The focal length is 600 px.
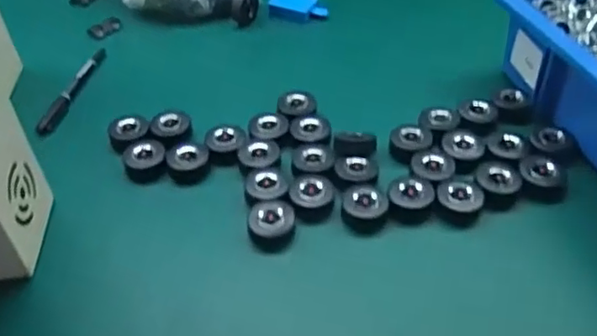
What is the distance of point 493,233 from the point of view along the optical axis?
511 millimetres

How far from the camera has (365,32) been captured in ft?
2.629

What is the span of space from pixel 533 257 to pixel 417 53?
15.25 inches

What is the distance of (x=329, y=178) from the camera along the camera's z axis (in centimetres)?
49.8

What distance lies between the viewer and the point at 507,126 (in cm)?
54.3

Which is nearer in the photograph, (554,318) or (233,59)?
(554,318)

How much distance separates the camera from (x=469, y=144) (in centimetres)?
51.6

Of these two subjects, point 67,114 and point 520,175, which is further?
point 67,114

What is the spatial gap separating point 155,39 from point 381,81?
1.000 feet

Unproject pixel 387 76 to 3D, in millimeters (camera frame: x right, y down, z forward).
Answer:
(122, -125, 818)

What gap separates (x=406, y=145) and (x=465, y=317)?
0.528 feet

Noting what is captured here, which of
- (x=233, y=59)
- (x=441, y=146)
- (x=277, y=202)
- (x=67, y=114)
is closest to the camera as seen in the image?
(x=277, y=202)

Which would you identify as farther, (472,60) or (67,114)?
(472,60)

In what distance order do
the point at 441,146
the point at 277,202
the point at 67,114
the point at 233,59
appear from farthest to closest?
the point at 233,59, the point at 67,114, the point at 441,146, the point at 277,202

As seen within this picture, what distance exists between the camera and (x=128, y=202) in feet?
1.712

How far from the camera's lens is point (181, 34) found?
0.731m

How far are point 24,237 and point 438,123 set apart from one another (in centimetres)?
35.6

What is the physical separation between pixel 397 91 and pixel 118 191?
1.438 feet

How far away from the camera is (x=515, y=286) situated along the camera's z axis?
508mm

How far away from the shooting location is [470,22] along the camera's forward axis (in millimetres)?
788

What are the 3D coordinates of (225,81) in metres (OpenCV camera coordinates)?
(-0.093, -0.111, 0.759)

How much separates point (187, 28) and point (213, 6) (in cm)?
5.3

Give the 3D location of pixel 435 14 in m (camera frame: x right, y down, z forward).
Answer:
(0.182, -0.204, 0.794)
